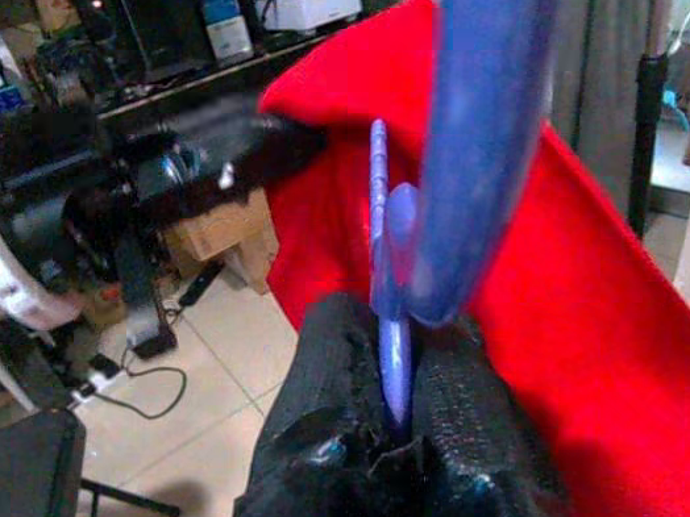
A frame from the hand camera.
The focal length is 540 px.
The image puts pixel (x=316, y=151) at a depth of 18.1 cm.
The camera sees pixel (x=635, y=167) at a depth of 66.0 cm.
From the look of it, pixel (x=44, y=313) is 16.8 cm from the camera.
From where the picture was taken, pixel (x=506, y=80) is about 6.3 cm away.
